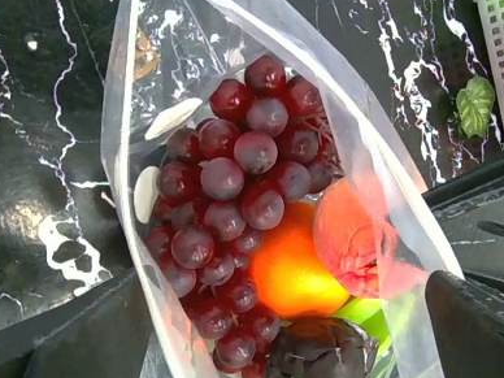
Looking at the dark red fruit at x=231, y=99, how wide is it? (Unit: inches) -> Somewhere near 0.8 in.
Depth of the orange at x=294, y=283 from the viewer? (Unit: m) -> It's about 0.261 m away.
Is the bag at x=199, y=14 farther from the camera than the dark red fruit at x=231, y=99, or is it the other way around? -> The bag is deeper.
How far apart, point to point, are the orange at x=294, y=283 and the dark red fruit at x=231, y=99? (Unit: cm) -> About 9.8 cm apart.
